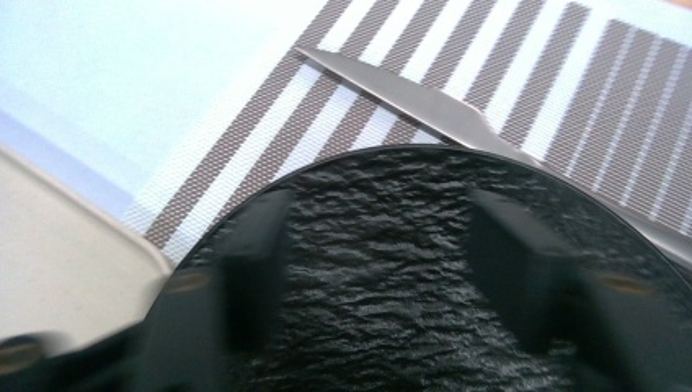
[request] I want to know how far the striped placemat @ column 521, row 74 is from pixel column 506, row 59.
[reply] 1.1 cm
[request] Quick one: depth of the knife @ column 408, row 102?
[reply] 17.4 cm
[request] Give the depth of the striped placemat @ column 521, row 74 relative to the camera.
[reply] 17.8 cm
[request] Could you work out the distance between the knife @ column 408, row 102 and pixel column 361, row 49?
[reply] 3.9 cm
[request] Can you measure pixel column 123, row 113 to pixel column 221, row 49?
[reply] 5.8 cm
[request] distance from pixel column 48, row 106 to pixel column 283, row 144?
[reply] 12.1 cm
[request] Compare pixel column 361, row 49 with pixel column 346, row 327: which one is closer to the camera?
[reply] pixel column 346, row 327
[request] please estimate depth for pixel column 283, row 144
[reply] 16.8 cm
